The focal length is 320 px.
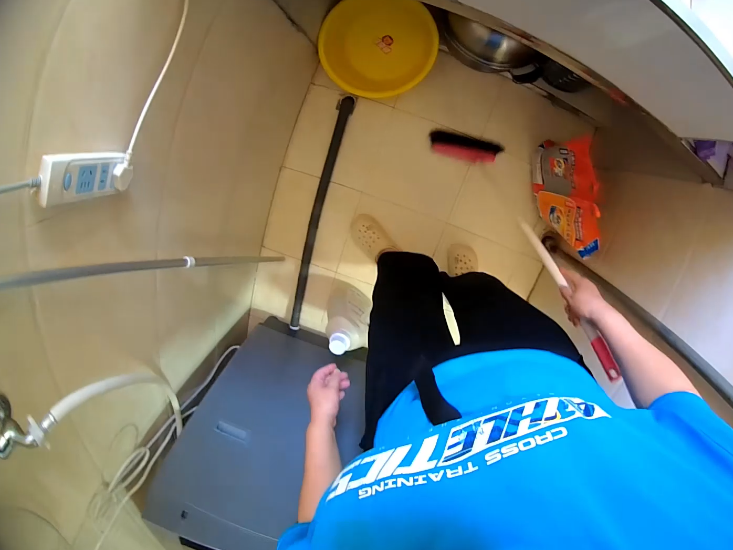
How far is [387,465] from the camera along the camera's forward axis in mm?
214

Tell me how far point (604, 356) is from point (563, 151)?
2.025ft

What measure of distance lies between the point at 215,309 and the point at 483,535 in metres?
0.997

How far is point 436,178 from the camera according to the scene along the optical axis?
39.48 inches

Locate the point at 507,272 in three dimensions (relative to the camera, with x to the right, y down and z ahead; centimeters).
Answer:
(49.0, -0.8, 105.4)

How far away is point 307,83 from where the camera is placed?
0.933m

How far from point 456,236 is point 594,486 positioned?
0.974 metres

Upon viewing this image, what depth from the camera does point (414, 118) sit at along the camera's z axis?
0.959 m

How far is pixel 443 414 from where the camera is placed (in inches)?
11.29

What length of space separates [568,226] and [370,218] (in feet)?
2.040

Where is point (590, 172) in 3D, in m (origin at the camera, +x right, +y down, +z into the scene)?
(0.533, -0.251, 0.616)

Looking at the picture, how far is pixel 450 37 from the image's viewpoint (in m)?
0.665

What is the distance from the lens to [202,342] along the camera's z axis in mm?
868

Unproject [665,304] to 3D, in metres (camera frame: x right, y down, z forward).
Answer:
(0.608, 0.063, 0.450)

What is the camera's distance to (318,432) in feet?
1.530

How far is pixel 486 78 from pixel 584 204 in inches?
21.13

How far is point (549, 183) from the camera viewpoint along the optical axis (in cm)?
84.3

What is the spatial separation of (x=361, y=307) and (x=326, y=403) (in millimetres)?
536
